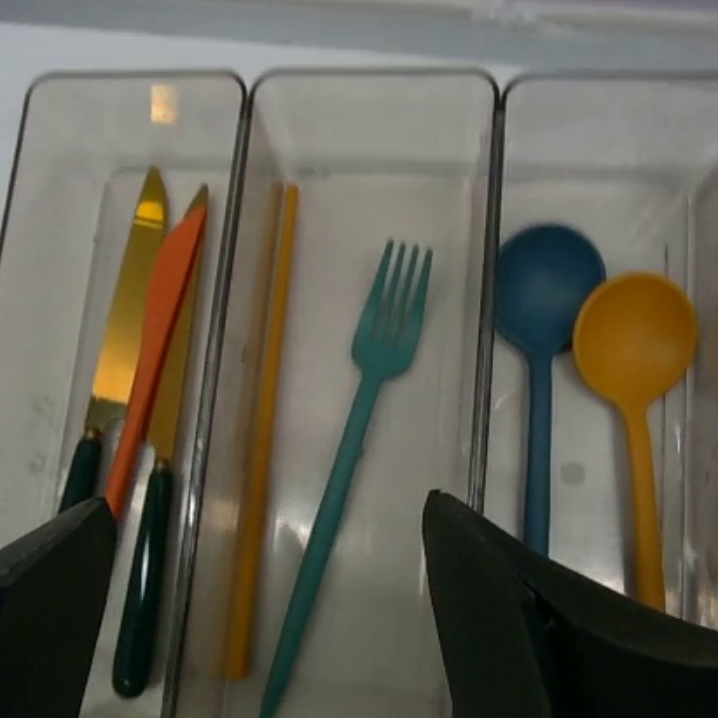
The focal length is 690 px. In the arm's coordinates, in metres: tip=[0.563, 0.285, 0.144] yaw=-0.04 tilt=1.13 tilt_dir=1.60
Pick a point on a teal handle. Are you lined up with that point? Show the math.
Teal handle: at (325, 530)
Spot straight below the gripper: (324, 545)
Error right in the image ≈ 0.000 m
Error up in the image ≈ 0.005 m
Image right, in the arm's axes = (cos(yaw), sin(yaw)) = (cos(-0.04), sin(-0.04)) = (0.999, -0.040)
Image up, in the arm's axes = (-sin(yaw), cos(yaw)) = (0.040, 0.999)
Move = error right × image right + error up × image up = 0.000 × (0.999, -0.040) + 0.005 × (0.040, 0.999) = (0.000, 0.005) m
Goal = tip + move = (0.563, 0.285) + (0.000, 0.005) = (0.563, 0.290) m
Length of the move = √(0.000² + 0.005²) = 0.005 m
Lined up (within 0.02 m)? 0.005 < 0.02, so yes
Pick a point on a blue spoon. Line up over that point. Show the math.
Blue spoon: at (551, 268)
Spot straight below the gripper: (324, 545)
Error right in the image ≈ 0.083 m
Error up in the image ≈ 0.092 m
Image right, in the arm's axes = (cos(yaw), sin(yaw)) = (cos(-0.04), sin(-0.04)) = (0.999, -0.040)
Image up, in the arm's axes = (-sin(yaw), cos(yaw)) = (0.040, 0.999)
Move = error right × image right + error up × image up = 0.083 × (0.999, -0.040) + 0.092 × (0.040, 0.999) = (0.087, 0.089) m
Goal = tip + move = (0.563, 0.285) + (0.087, 0.089) = (0.650, 0.374) m
Length of the move = √(0.087² + 0.089²) = 0.124 m
Lined up before moving (within 0.02 m)? 0.124 ≥ 0.02, so no
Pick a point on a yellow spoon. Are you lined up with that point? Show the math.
Yellow spoon: at (635, 325)
Spot straight below the gripper: (324, 545)
Error right in the image ≈ 0.110 m
Error up in the image ≈ 0.070 m
Image right, in the arm's axes = (cos(yaw), sin(yaw)) = (cos(-0.04), sin(-0.04)) = (0.999, -0.040)
Image up, in the arm's axes = (-sin(yaw), cos(yaw)) = (0.040, 0.999)
Move = error right × image right + error up × image up = 0.110 × (0.999, -0.040) + 0.070 × (0.040, 0.999) = (0.113, 0.066) m
Goal = tip + move = (0.563, 0.285) + (0.113, 0.066) = (0.676, 0.351) m
Length of the move = √(0.113² + 0.066²) = 0.131 m
Lined up (within 0.02 m)? 0.131 ≥ 0.02, so no
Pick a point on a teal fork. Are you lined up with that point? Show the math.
Teal fork: at (383, 348)
Spot straight below the gripper: (324, 545)
Error right in the image ≈ 0.024 m
Error up in the image ≈ 0.071 m
Image right, in the arm's axes = (cos(yaw), sin(yaw)) = (cos(-0.04), sin(-0.04)) = (0.999, -0.040)
Image up, in the arm's axes = (-sin(yaw), cos(yaw)) = (0.040, 0.999)
Move = error right × image right + error up × image up = 0.024 × (0.999, -0.040) + 0.071 × (0.040, 0.999) = (0.027, 0.070) m
Goal = tip + move = (0.563, 0.285) + (0.027, 0.070) = (0.590, 0.355) m
Length of the move = √(0.027² + 0.070²) = 0.075 m
Lined up (within 0.02 m)? 0.075 ≥ 0.02, so no
